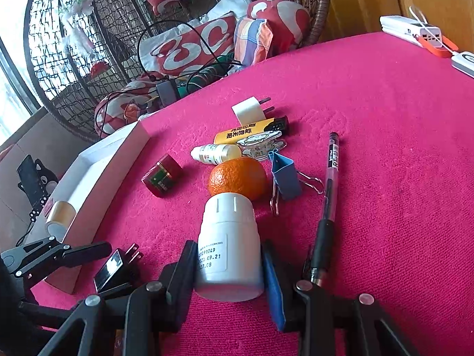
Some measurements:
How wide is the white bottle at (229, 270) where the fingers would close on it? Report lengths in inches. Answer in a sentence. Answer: Measured across, the white bottle at (229, 270) comes to 1.3 inches.
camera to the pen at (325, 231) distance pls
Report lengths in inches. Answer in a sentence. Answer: Seen from the camera, the pen at (325, 231) lies at a depth of 4.3 inches.
